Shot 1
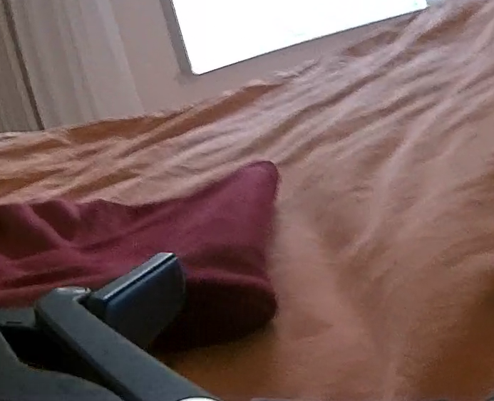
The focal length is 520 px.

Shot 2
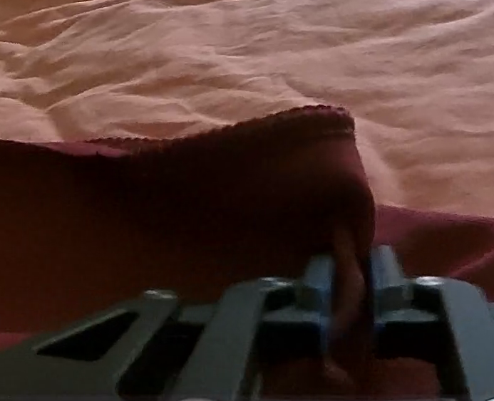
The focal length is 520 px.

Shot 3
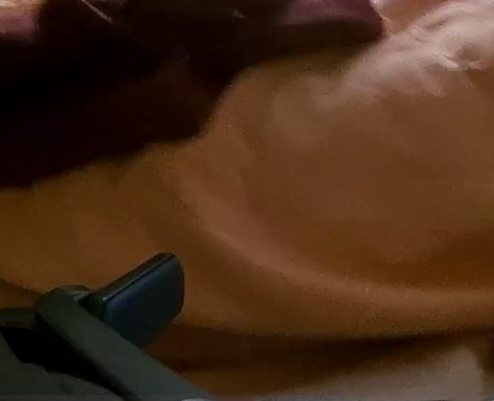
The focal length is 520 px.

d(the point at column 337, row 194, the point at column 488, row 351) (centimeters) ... 7
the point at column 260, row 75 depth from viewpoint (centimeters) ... 23
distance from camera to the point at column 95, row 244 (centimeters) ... 18
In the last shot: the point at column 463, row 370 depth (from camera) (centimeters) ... 15
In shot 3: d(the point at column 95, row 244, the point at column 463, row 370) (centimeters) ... 13
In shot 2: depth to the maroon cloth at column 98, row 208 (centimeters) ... 17
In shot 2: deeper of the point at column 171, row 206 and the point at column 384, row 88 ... point at column 384, row 88
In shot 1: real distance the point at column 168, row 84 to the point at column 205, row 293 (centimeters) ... 266
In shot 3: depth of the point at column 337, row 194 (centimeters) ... 18
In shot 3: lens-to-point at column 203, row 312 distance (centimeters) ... 17
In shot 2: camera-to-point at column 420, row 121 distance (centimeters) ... 25
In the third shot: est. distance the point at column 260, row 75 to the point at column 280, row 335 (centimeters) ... 11
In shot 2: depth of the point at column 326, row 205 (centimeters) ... 15
